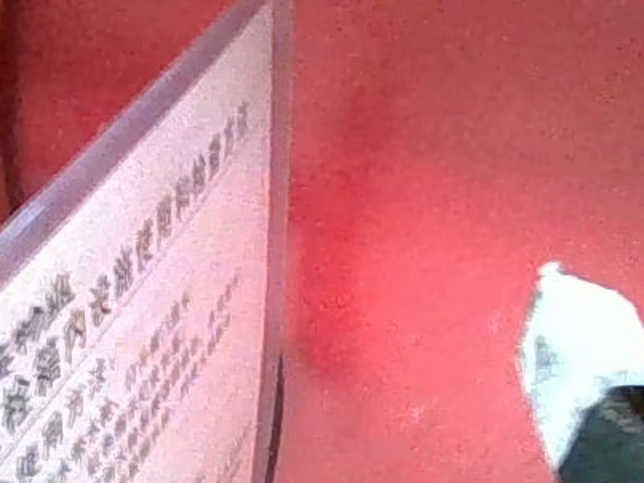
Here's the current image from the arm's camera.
i need the depth for point column 310, row 10
A. 11.8 centimetres B. 23.3 centimetres
Answer: B. 23.3 centimetres
Can you estimate how far point column 406, row 263 is from point column 552, row 37?
A. 13.7 centimetres B. 30.1 centimetres C. 6.3 centimetres
Answer: C. 6.3 centimetres
How far from the camera would you say point column 552, row 37 is?
A. 10.2 centimetres B. 22.1 centimetres C. 47.8 centimetres D. 4.7 centimetres
Answer: B. 22.1 centimetres
How far off is point column 310, row 10 from point column 408, row 216?
A. 8.0 centimetres B. 5.3 centimetres
Answer: B. 5.3 centimetres
